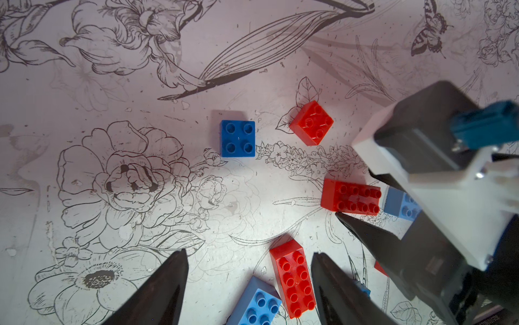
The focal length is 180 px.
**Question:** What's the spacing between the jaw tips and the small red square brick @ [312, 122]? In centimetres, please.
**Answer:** 13.5cm

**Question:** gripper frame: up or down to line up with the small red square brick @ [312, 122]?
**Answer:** up

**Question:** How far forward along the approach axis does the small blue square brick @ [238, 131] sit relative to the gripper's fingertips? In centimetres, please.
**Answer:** 9.7cm

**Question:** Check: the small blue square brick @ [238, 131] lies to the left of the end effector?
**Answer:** yes

